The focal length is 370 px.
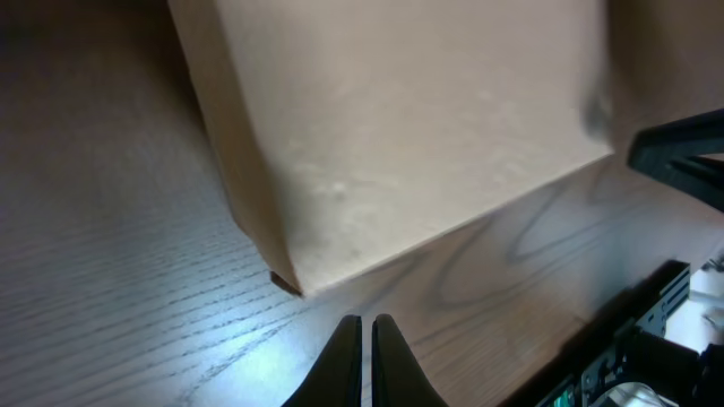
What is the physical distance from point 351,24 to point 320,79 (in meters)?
0.023

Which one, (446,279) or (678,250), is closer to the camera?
(446,279)

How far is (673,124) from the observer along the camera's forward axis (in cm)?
17.1

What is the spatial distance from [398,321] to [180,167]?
19.2 cm

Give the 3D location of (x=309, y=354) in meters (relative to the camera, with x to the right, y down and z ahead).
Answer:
(-0.038, 0.103, 0.251)

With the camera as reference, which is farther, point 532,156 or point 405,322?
point 405,322

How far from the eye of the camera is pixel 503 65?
16.1 cm

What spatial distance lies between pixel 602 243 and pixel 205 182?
0.450 meters

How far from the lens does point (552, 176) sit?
0.618 ft

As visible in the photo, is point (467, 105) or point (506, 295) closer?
point (467, 105)

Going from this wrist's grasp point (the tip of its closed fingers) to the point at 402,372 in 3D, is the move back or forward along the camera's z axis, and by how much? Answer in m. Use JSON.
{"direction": "back", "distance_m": 0.031}

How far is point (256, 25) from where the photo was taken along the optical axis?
0.351 feet

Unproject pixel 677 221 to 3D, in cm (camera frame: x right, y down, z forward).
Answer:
(47.4, 2.5, 55.0)

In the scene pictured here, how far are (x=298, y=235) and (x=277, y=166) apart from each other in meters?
0.023

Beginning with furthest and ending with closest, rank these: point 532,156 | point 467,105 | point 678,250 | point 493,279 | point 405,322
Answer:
1. point 678,250
2. point 493,279
3. point 405,322
4. point 532,156
5. point 467,105

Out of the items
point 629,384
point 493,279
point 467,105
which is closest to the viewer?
point 467,105

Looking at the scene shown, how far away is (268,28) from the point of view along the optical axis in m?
0.109

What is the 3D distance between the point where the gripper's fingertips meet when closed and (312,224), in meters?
0.041

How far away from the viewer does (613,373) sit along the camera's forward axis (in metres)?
0.432

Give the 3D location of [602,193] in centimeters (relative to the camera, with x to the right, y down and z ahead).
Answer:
(27.8, -1.2, 42.6)

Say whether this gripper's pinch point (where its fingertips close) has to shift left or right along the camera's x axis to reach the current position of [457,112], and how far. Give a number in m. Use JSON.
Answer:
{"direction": "right", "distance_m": 0.039}

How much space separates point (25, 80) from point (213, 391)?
0.611ft

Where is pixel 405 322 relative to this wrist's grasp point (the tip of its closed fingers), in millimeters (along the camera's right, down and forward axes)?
(34, 61, 197)

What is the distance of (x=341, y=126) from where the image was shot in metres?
0.124

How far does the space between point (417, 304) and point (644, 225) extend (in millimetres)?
393

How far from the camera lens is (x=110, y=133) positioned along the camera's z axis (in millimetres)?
177

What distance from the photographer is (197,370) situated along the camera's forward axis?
213 mm
